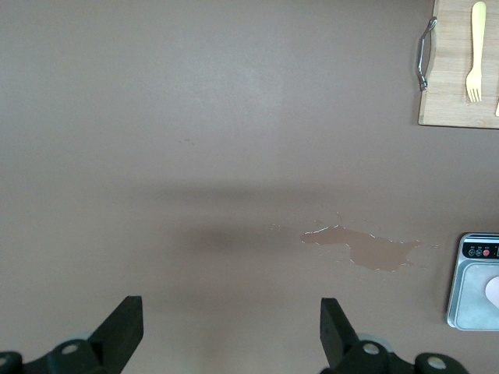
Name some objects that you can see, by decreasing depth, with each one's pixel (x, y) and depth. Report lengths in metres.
- brown liquid spill: [369, 251], 0.593 m
- silver digital kitchen scale: [473, 305], 0.586 m
- wooden tray: [445, 101], 0.533 m
- wooden fork: [473, 79], 0.520 m

